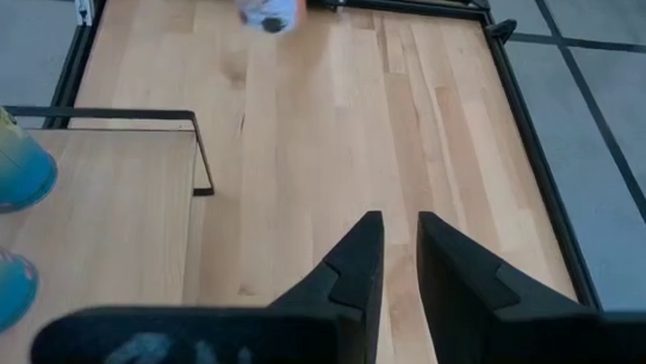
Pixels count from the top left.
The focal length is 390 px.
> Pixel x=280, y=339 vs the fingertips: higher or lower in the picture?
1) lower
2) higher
1
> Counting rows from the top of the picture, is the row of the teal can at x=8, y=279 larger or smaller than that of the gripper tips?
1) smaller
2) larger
2
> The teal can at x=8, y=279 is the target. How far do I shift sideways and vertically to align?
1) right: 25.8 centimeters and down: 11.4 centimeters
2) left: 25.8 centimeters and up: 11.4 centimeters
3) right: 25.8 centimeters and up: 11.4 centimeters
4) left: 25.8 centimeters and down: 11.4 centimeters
4
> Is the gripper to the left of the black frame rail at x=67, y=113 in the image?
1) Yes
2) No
2
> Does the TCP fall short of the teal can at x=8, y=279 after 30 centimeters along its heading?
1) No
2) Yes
1
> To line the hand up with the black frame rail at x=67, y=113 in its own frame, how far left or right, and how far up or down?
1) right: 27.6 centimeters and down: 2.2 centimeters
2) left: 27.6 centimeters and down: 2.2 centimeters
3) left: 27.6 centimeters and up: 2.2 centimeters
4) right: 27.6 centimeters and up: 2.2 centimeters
2
